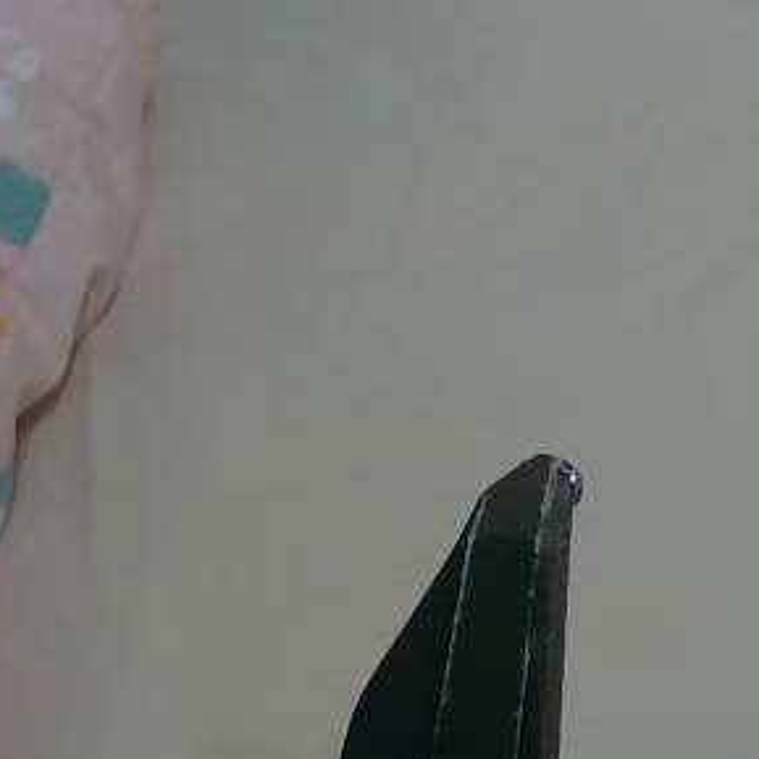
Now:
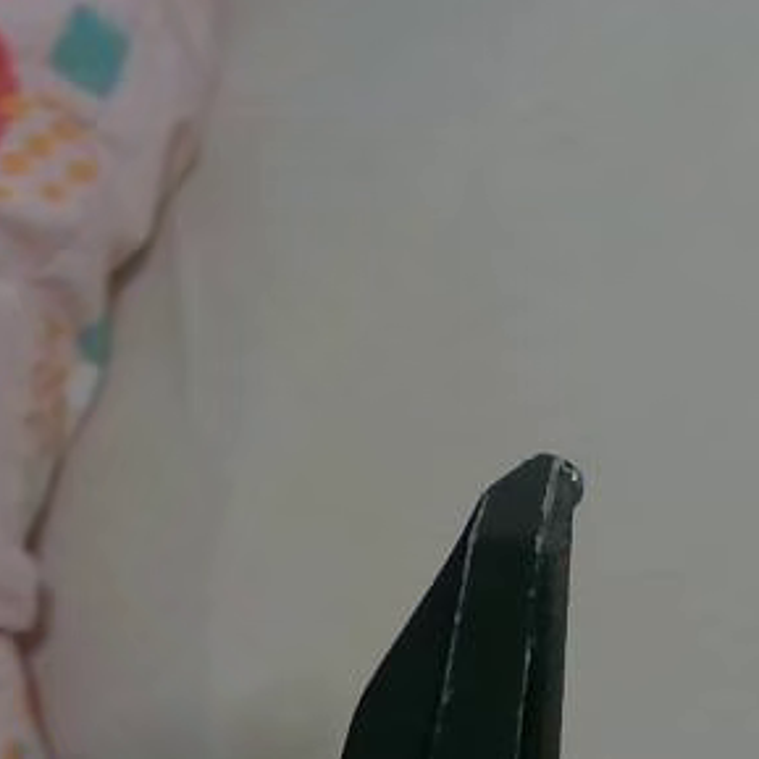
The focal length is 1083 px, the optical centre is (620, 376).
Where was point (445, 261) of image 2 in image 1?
[348, 411]
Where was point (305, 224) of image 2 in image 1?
[215, 372]
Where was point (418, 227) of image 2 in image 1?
[324, 377]
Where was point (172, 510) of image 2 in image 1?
[66, 659]
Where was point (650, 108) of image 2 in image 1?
[549, 266]
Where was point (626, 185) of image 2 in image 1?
[523, 340]
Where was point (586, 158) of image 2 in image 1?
[487, 313]
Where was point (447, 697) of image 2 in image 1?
on the gripper
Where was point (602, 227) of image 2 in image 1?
[499, 381]
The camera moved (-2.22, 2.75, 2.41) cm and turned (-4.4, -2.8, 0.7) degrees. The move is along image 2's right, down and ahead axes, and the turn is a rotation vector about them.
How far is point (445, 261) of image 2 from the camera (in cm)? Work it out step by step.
Match in image 1: (348, 411)
Lens distortion: small
With the camera's turn undone = (348, 411) rotated by (4.4, 2.8, -0.7) degrees = (403, 331)
Shift in y = 331 - 261 = 70 px
Pixels from centre = 331 - 376 = -45 px
Depth = (focal length * move down - pixels from centre * move ahead) / shift = (1083 * 2.75 - (-45) * 2.41) / 70 = (2978.25 - (-108.45)) / 70 = 3086.7 / 70 = 44.1 cm
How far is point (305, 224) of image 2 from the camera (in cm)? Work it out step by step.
Match in image 1: (215, 372)
Lens distortion: small
With the camera's turn undone = (215, 372) rotated by (4.4, 2.8, -0.7) degrees = (273, 294)
Shift in y = 294 - 224 = 70 px
Pixels from centre = 294 - 376 = -82 px
Depth = (focal length * move down - pixels from centre * move ahead) / shift = (1083 * 2.75 - (-82) * 2.41) / 70 = (2978.25 - (-197.62)) / 70 = 3175.87 / 70 = 45.4 cm
